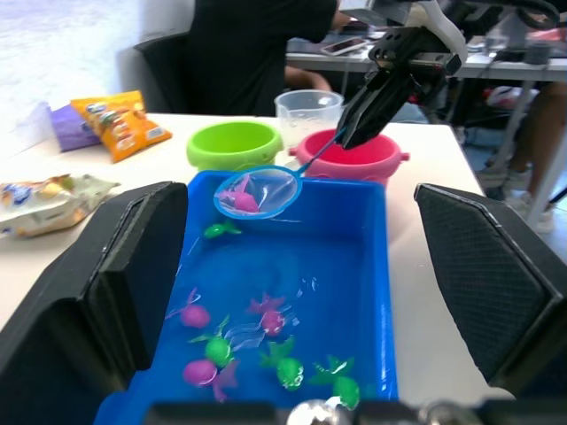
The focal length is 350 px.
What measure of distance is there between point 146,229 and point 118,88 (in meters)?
0.954

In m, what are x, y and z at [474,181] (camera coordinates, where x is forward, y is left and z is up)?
(0.479, -0.268, 0.039)

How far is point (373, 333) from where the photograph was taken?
21.6 centimetres

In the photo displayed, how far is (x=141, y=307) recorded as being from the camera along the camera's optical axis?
0.212 ft

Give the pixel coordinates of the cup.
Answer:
[307,109]

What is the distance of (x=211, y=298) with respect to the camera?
1.007 feet

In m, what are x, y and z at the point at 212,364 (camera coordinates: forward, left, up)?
(0.249, 0.049, -0.111)

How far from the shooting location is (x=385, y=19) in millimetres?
261

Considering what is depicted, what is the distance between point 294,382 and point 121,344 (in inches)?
7.76

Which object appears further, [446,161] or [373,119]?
[446,161]

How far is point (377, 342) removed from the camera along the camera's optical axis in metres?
0.207

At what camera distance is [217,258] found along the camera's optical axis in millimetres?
351

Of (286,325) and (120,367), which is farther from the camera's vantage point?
(286,325)

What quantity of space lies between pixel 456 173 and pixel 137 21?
0.900 meters

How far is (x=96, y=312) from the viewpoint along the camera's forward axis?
5.6 centimetres

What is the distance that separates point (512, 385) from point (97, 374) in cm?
7.6

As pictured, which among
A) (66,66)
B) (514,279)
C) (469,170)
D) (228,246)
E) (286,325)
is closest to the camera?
(514,279)

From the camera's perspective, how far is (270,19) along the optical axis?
36.52 inches
